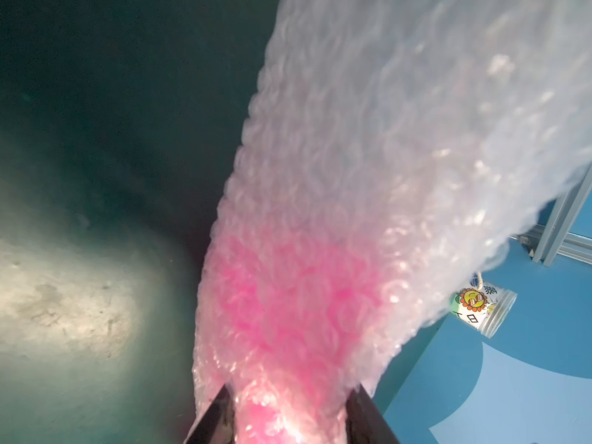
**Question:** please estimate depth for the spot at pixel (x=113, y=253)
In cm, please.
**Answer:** 9.9

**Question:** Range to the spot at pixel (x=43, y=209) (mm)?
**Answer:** 81

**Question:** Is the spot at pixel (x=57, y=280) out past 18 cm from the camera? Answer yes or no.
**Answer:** No.

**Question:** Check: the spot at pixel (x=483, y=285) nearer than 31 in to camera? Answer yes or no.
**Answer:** Yes.

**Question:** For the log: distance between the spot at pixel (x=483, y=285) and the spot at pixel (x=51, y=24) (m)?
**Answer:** 0.511

